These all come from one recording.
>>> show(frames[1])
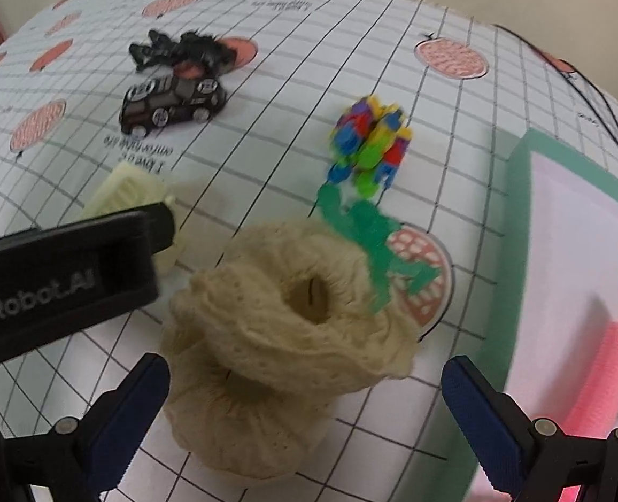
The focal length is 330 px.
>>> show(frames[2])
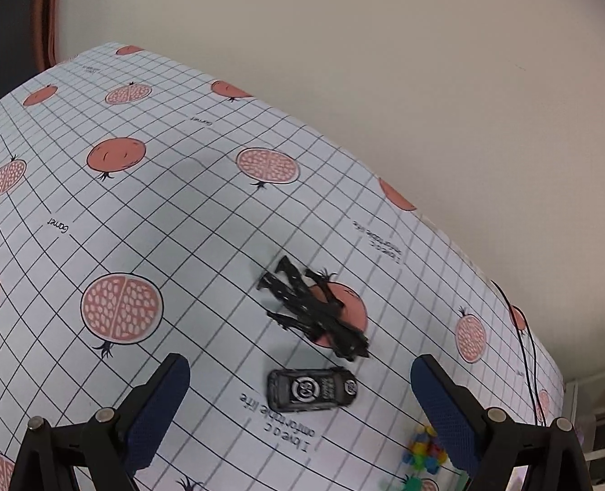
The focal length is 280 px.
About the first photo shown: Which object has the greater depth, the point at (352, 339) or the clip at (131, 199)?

The clip at (131, 199).

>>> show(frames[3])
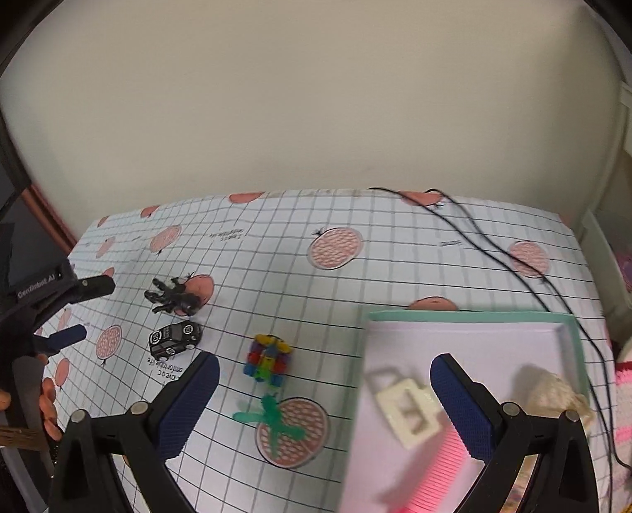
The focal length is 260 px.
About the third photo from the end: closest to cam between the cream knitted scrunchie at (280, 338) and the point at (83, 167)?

The cream knitted scrunchie at (280, 338).

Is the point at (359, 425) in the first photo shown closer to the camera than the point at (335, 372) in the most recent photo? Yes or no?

Yes.

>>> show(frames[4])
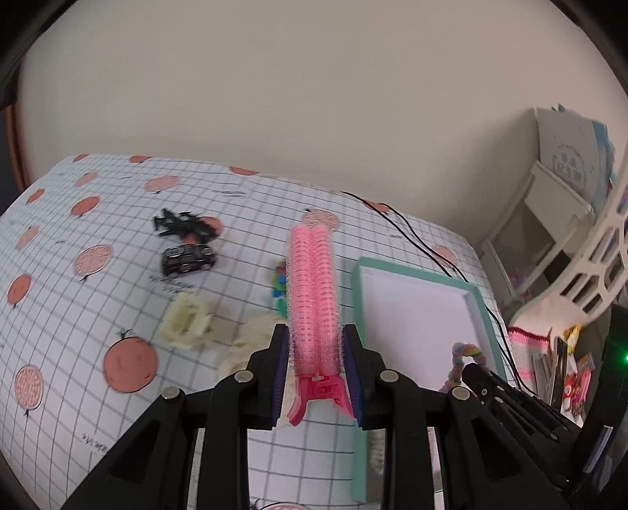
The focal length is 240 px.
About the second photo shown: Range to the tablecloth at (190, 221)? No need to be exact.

0.24 m.

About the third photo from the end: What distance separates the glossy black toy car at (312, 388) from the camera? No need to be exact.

0.18 m.

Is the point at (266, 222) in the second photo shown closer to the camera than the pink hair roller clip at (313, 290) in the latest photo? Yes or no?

No.

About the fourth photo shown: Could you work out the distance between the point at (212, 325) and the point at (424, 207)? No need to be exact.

0.53 m.

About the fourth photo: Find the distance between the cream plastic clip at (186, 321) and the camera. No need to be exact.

0.21 m.

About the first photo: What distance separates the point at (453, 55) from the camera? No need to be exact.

0.23 m.

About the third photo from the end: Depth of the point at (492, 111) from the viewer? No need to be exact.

0.26 m.

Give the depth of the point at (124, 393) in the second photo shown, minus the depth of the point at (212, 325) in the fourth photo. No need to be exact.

-0.09 m.

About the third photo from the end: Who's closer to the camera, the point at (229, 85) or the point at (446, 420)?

The point at (446, 420).

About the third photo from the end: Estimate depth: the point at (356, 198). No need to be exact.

0.34 m.

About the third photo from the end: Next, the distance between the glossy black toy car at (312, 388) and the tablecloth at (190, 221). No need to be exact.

0.18 m.

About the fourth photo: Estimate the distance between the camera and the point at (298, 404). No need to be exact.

0.11 m.

